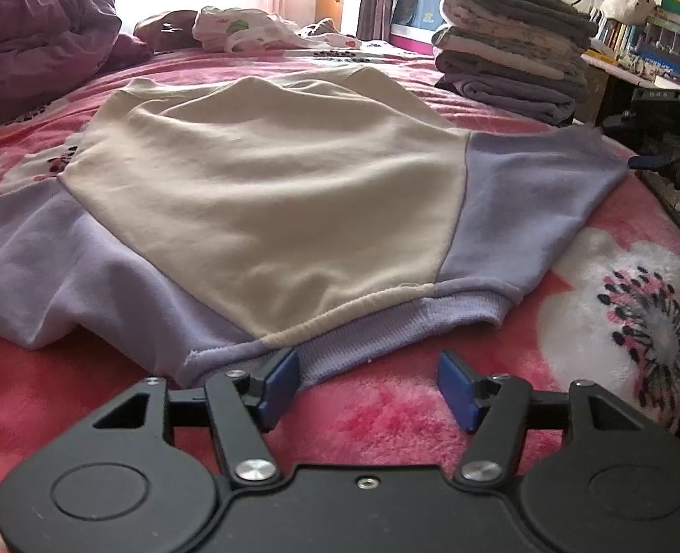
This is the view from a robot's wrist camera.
**please estimate depth for pixel (x=54, y=155)**
Maybe 10.7 inches.

**How much farther away does pixel (x=207, y=148) sit than pixel (x=472, y=262)?**
Something like 2.8 inches.

**how about pixel (x=576, y=265), is it farther than 4 inches from the camera
Write 1 for yes and 0 for no.**
1

